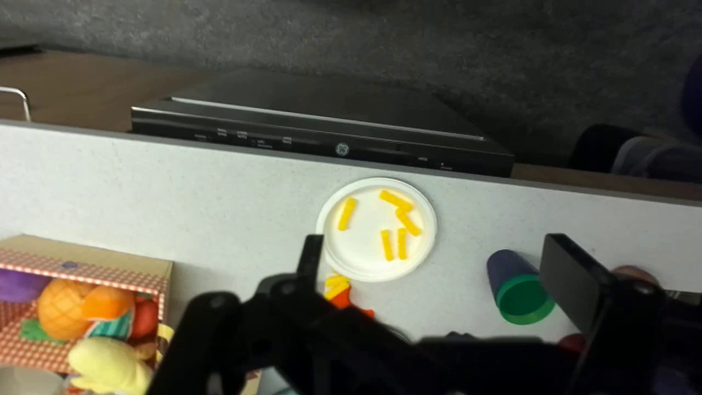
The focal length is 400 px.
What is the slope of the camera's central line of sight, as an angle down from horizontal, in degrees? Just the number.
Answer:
66
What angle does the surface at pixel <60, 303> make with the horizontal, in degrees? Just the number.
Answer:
30
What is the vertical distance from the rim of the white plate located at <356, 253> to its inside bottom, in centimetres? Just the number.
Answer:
1.0
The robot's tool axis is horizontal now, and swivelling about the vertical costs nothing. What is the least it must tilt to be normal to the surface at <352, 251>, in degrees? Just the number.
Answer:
86
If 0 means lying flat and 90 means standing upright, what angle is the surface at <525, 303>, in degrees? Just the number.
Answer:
8
